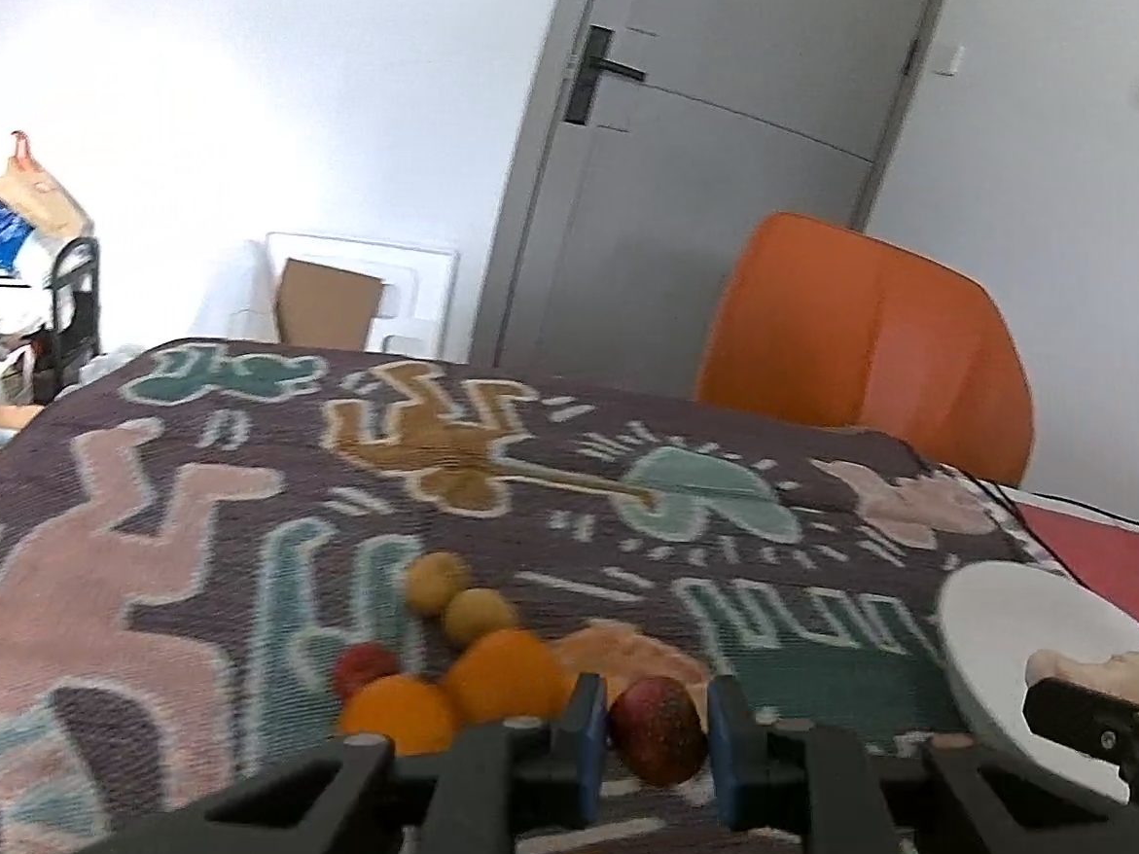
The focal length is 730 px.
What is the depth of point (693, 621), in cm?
32.8
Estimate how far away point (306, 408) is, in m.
0.393
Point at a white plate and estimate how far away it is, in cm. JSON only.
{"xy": [1002, 610], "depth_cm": 38.1}
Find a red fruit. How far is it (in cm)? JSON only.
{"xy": [657, 729], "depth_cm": 12.7}
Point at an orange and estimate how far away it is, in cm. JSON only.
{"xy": [505, 676], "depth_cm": 23.0}
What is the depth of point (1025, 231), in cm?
119.9
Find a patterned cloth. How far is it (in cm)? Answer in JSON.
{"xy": [132, 610], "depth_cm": 22.7}
